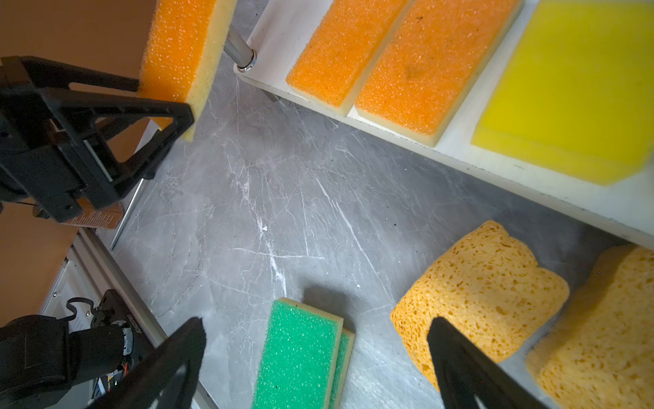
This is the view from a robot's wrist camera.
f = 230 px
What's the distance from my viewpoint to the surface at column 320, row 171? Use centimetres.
Estimated at 28.4 centimetres.
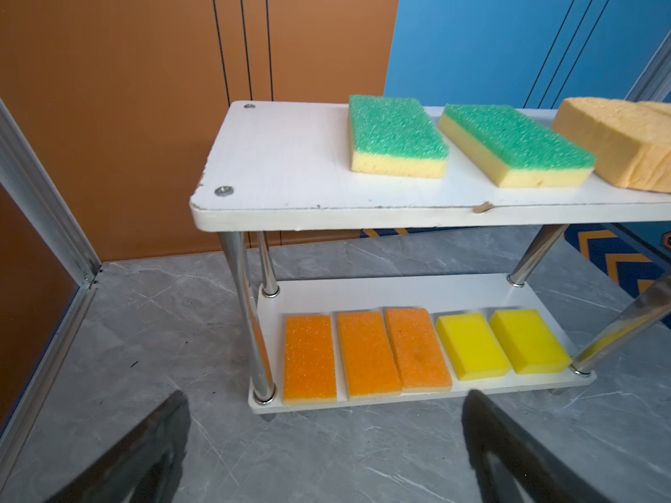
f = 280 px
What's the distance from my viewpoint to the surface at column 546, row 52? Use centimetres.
Estimated at 54.2 centimetres.
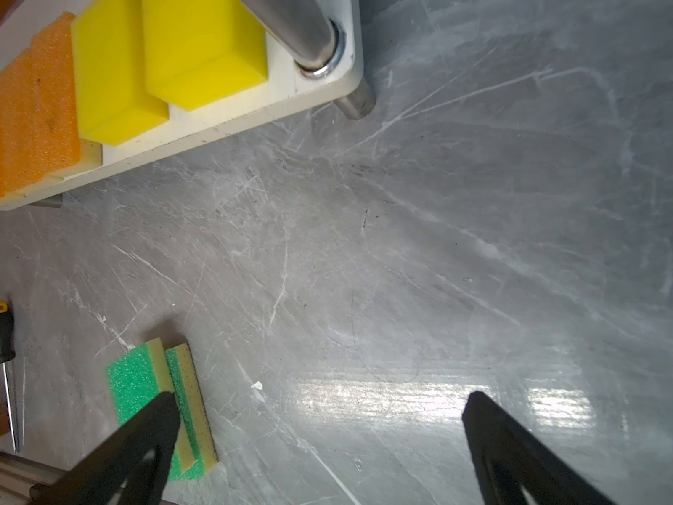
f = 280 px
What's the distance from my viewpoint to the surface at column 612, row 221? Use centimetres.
Estimated at 15.8 centimetres.
